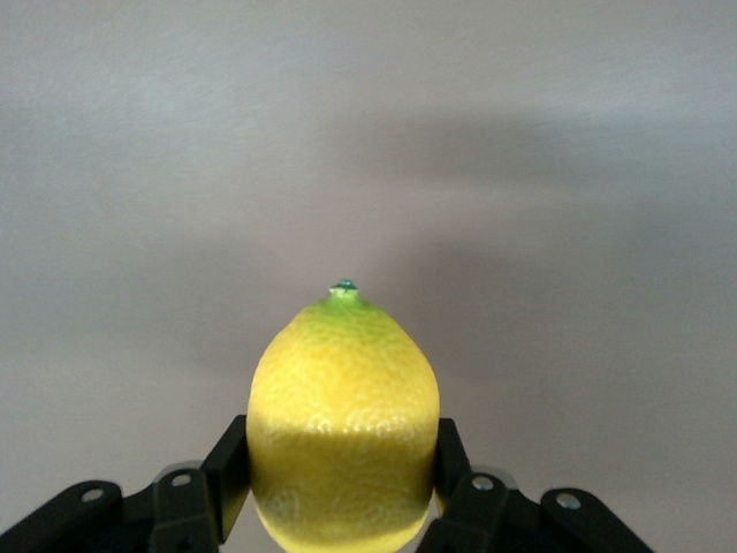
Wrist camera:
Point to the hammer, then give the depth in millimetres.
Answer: I don't see any hammer in this image.
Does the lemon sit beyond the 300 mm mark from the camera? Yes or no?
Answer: No
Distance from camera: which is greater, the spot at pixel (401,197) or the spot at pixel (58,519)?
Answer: The spot at pixel (401,197)
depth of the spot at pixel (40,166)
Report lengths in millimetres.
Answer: 242 mm
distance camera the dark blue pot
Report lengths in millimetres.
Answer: The camera can't see the dark blue pot from here.
